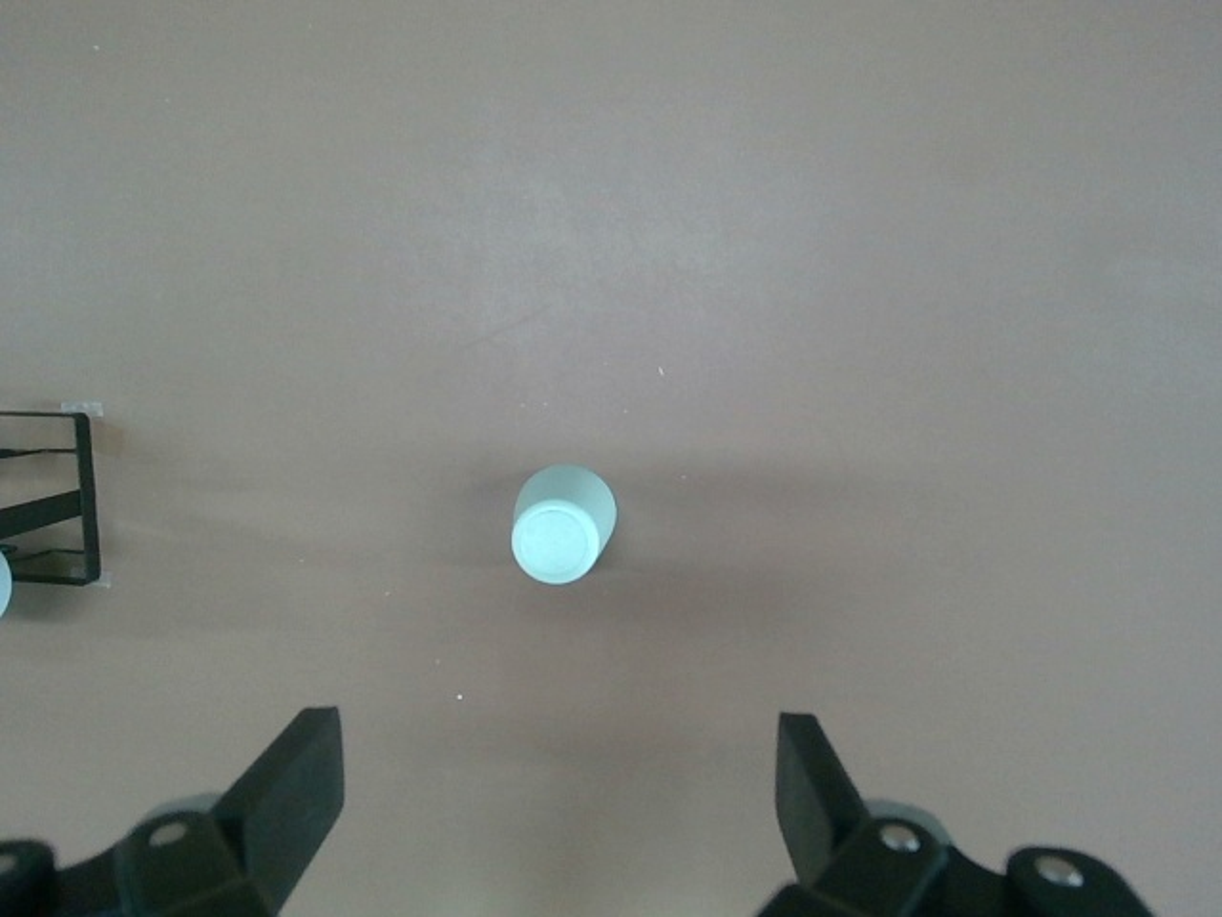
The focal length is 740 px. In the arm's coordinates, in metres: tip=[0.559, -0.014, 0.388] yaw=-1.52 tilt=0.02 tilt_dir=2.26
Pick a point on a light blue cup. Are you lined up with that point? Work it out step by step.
Light blue cup: at (566, 505)
Going straight down, the gripper lands at: (606, 472)
Offset right in the image: about -0.024 m
Offset up in the image: about -0.009 m
Image right, in the arm's axes = (cos(yaw), sin(yaw)) = (cos(-1.52), sin(-1.52)) = (0.051, -0.999)
Image up, in the arm's axes = (-sin(yaw), cos(yaw)) = (0.999, 0.051)
Move = offset right * image right + offset up * image up = -0.024 * (0.051, -0.999) + (-0.009) * (0.999, 0.051) = (-0.010, 0.024) m
New position = tip + move = (0.559, -0.014) + (-0.010, 0.024) = (0.549, 0.010) m
Length of the move = sqrt((-0.010)^2 + 0.024^2) = 0.026 m
Lined up (within 0.02 m)? 0.026 >= 0.02, so no
